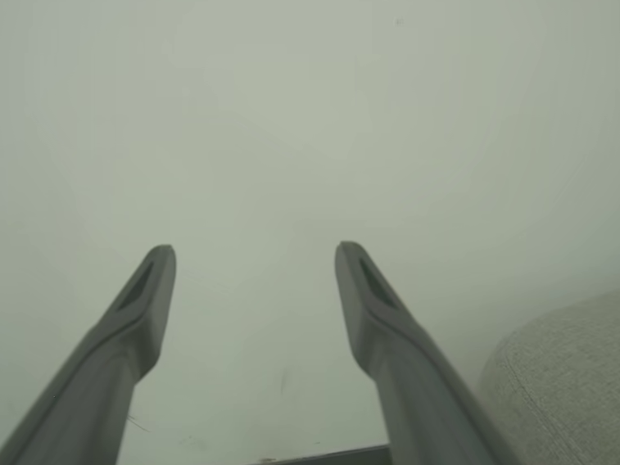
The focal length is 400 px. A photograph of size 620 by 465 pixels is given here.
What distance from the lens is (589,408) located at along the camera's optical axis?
276 millimetres

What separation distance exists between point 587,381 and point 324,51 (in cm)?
38.2

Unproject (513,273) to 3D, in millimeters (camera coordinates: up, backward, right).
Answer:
(-53, -558, 252)

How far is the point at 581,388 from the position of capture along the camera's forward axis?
11.41 inches

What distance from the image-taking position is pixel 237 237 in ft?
1.740

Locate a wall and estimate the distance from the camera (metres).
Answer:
[235,113], 0.486 metres

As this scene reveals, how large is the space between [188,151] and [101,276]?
222 millimetres

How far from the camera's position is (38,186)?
1.643 ft

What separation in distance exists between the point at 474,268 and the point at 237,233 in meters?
0.302

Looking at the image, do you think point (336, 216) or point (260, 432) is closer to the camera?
point (336, 216)

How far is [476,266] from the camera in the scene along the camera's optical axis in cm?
55.3

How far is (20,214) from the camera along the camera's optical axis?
51.0 cm

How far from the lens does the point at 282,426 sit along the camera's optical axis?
0.627m

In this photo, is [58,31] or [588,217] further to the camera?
[588,217]

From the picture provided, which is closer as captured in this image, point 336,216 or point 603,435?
point 603,435

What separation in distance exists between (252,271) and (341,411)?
10.51 inches

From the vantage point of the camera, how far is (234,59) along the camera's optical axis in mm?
469

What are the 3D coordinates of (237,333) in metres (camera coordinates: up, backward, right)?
(-0.146, -0.574, -0.103)
